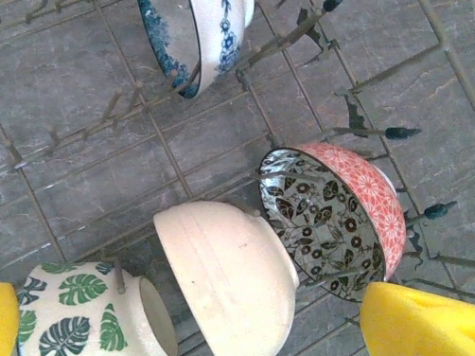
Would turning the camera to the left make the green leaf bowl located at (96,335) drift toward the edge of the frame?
no
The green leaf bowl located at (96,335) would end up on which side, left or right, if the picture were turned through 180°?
right
